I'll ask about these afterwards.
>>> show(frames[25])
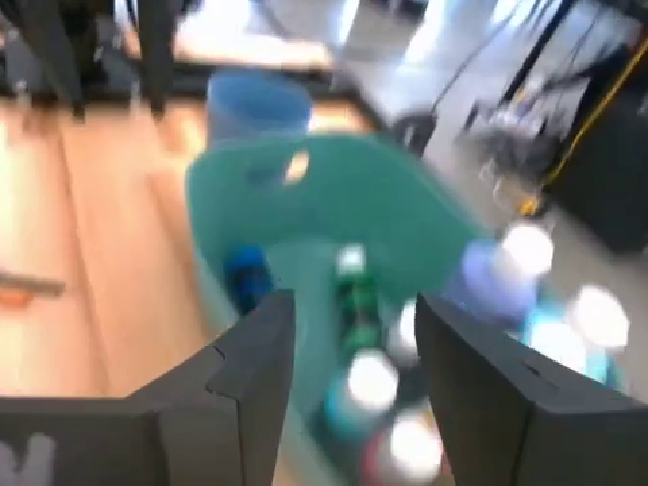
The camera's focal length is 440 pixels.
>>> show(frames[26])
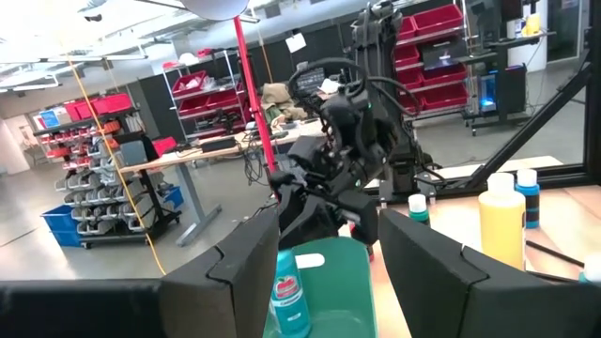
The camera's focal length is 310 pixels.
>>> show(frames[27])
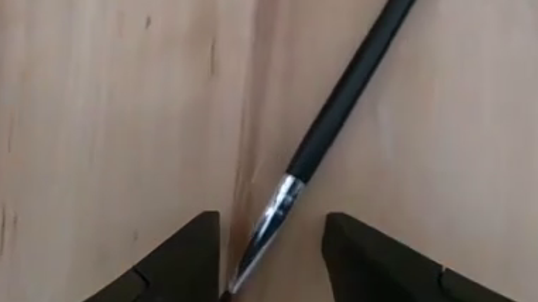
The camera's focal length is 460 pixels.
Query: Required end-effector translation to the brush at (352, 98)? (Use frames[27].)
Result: Right by 1.6cm; up by 3.3cm; forward by 0.4cm
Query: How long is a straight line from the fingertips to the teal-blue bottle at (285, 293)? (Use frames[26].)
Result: Approx. 28.6cm
